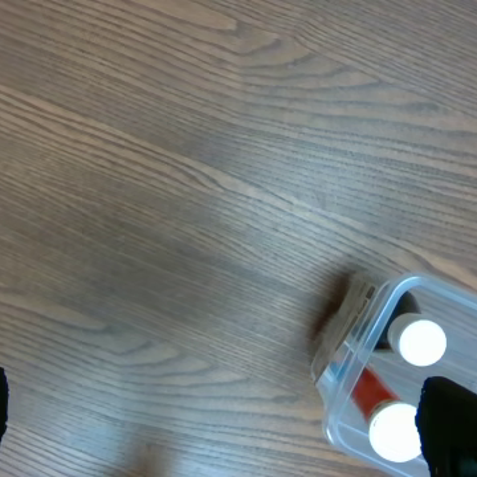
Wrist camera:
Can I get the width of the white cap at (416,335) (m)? 0.034 m
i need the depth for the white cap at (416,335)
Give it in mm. 264 mm
